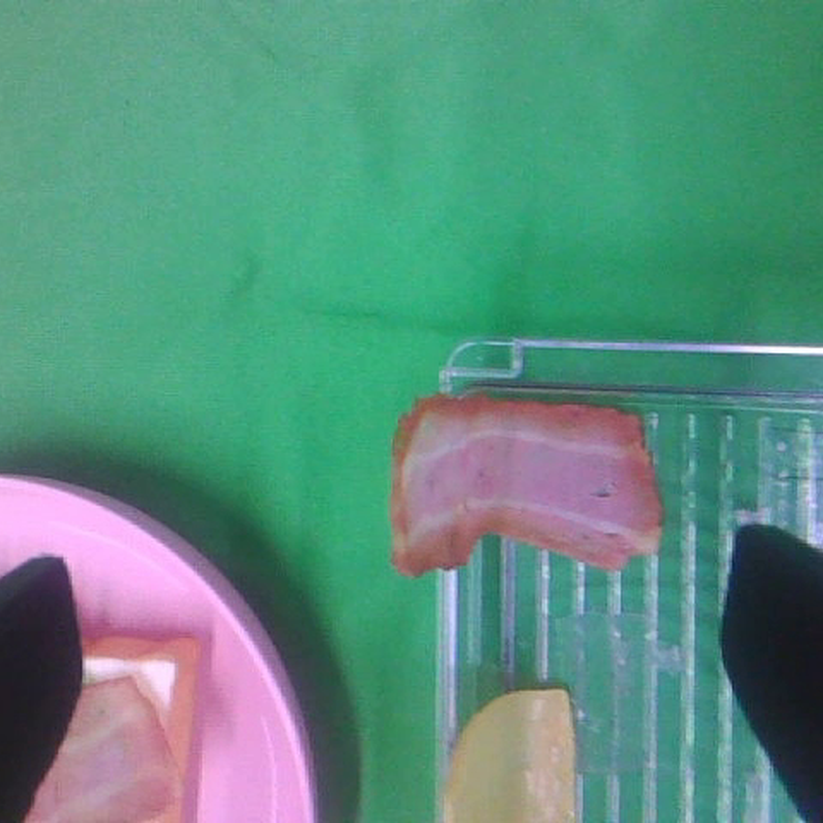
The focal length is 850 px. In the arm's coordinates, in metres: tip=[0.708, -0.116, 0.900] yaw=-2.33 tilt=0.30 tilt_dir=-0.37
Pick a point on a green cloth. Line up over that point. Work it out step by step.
Green cloth: at (165, 249)
Spot straight below the gripper: (413, 492)
Offset right in the image ≈ -0.093 m
Offset up in the image ≈ 0.060 m
Image right, in the arm's axes = (cos(yaw), sin(yaw)) = (cos(-2.33), sin(-2.33)) = (-0.688, -0.725)
Image up, in the arm's axes = (-sin(yaw), cos(yaw)) = (0.725, -0.688)
Move = offset right · image right + offset up · image up = -0.093 · (-0.688, -0.725) + 0.060 · (0.725, -0.688) = (0.107, 0.026) m
Target = tip + move = (0.708, -0.116) + (0.107, 0.026) = (0.815, -0.090) m
Length of the move = √(0.107² + 0.026²) = 0.110 m
Already lined up (within 0.02 m)? 0.110 ≥ 0.02, so no
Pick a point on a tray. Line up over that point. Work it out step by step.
Tray: at (808, 441)
Spot straight below the gripper: (413, 492)
Offset right in the image ≈ 0.114 m
Offset up in the image ≈ 0.001 m
Image right, in the arm's axes = (cos(yaw), sin(yaw)) = (cos(-2.33), sin(-2.33)) = (-0.688, -0.725)
Image up, in the arm's axes = (-sin(yaw), cos(yaw)) = (0.725, -0.688)
Move = offset right · image right + offset up · image up = 0.114 · (-0.688, -0.725) + 0.001 · (0.725, -0.688) = (-0.078, -0.083) m
Target = tip + move = (0.708, -0.116) + (-0.078, -0.083) = (0.630, -0.199) m
Length of the move = √((-0.078)² + (-0.083)²) = 0.114 m
Already lined up (within 0.02 m)? 0.114 ≥ 0.02, so no
